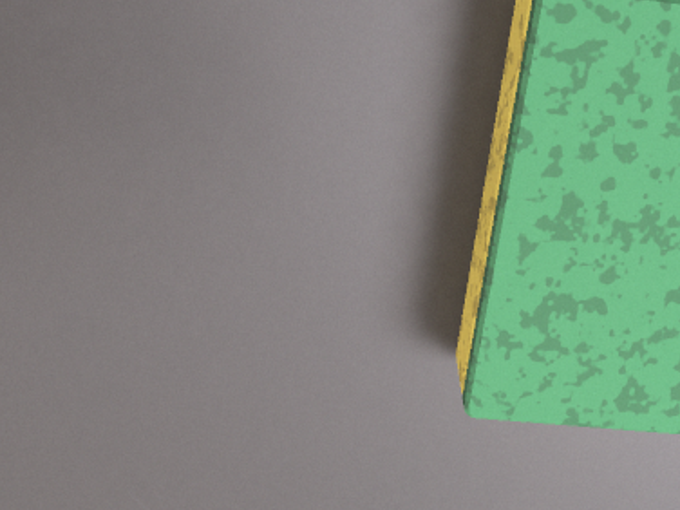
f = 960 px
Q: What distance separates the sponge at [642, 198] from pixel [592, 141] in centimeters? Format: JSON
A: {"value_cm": 1.6}
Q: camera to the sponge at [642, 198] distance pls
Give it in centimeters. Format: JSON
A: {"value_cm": 18.8}
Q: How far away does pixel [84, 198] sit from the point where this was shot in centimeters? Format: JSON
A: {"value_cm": 21.9}
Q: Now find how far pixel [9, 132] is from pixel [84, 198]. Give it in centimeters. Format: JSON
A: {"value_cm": 2.0}
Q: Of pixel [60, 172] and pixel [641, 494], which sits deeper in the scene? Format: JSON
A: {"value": "pixel [641, 494]"}
